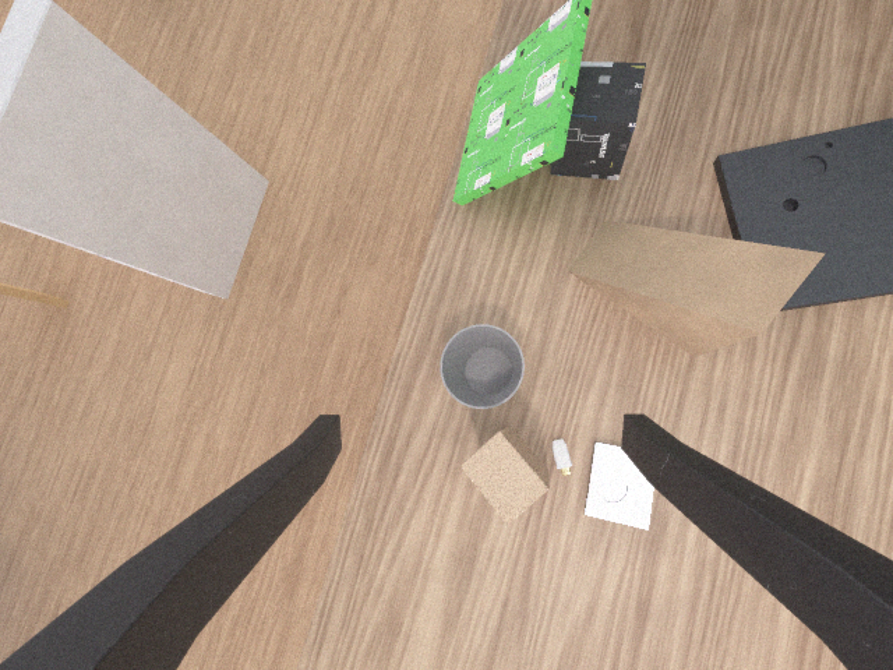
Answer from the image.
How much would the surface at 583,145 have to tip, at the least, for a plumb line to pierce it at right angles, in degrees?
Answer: 90 degrees.
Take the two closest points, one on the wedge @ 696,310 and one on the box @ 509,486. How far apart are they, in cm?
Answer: 15.8cm.
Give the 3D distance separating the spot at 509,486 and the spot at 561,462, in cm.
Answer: 11.5cm.
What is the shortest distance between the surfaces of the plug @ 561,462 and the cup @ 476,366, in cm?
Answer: 6.3cm.
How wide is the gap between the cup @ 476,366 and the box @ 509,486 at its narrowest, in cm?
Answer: 2.0cm.
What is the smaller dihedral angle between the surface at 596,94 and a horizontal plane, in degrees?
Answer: 0 degrees.
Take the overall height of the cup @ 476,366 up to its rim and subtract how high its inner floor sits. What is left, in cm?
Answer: 5.3cm.
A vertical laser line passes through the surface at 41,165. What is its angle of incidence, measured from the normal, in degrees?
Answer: 90 degrees.
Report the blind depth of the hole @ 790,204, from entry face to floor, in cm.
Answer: 0.8cm.
